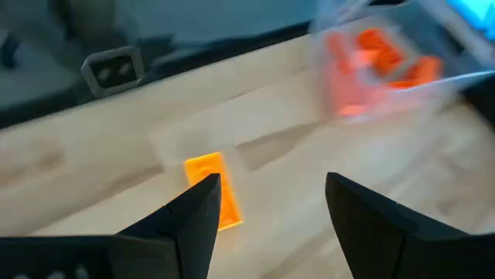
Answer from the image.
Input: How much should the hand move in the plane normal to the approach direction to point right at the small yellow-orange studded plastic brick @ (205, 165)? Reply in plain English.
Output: Move the gripper 55 mm left and 50 mm down.
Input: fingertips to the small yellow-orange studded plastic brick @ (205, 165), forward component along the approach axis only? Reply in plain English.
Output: Approximately 118 mm.
